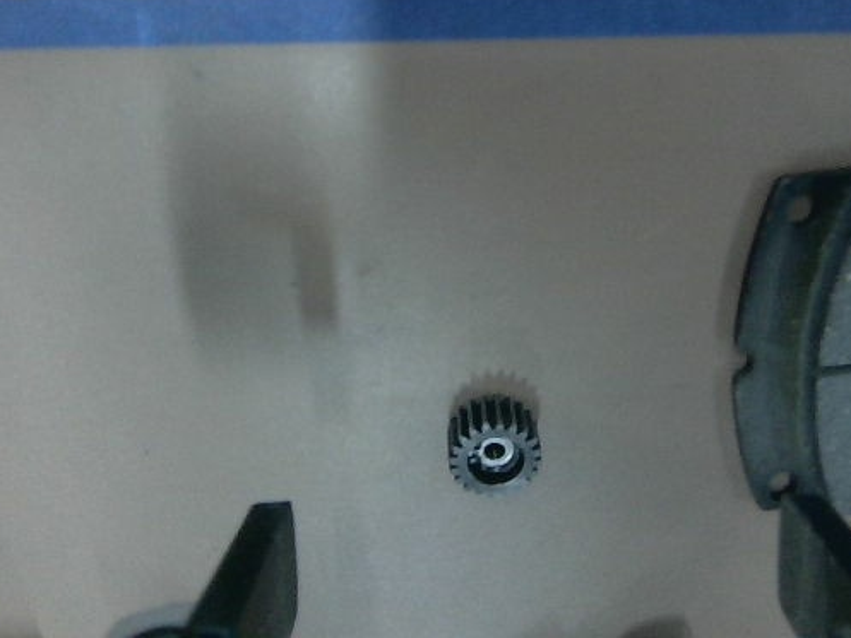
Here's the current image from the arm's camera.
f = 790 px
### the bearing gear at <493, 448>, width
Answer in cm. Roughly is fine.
2

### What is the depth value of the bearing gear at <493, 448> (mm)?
188

